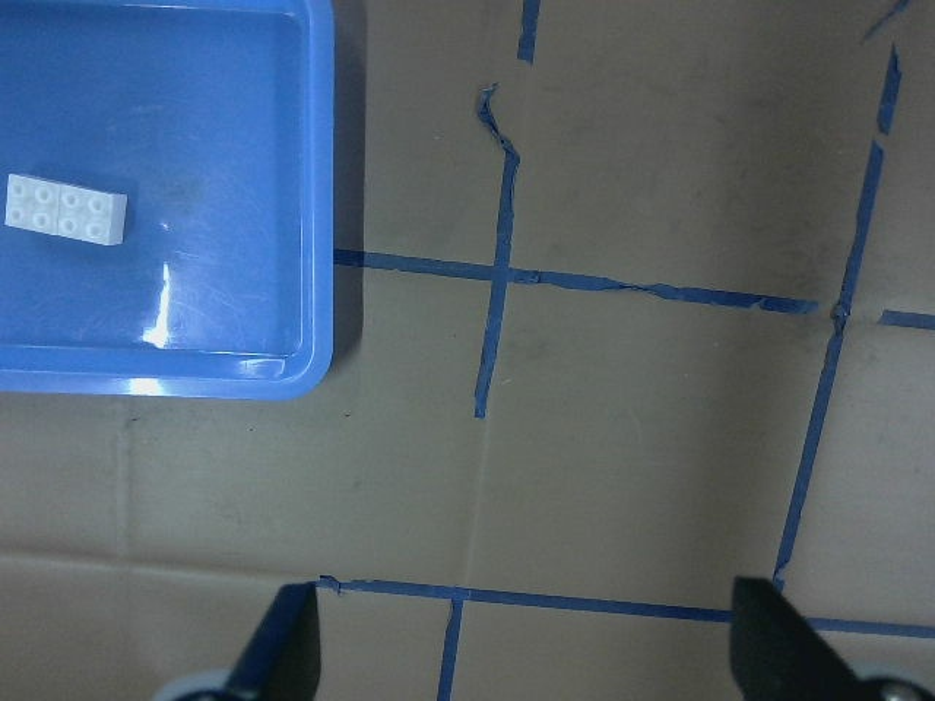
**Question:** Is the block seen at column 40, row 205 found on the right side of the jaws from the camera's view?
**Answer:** No

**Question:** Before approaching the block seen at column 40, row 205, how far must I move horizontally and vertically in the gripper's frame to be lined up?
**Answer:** Left 11.0 inches; up 4.7 inches

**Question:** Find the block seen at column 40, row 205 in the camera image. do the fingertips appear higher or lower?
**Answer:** Lower

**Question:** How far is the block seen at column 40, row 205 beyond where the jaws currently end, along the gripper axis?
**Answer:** ~10.7 inches

